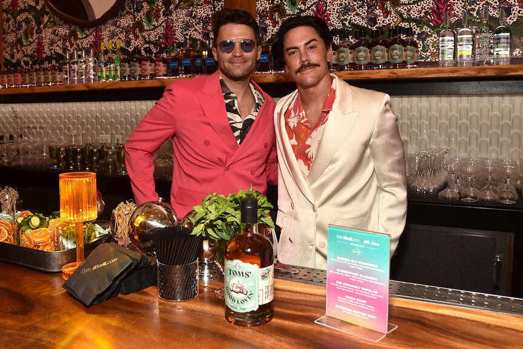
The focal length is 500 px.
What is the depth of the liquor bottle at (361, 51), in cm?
313.1
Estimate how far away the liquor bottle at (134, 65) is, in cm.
406.2
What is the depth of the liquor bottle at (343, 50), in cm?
317.8
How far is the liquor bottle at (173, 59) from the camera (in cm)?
383.2
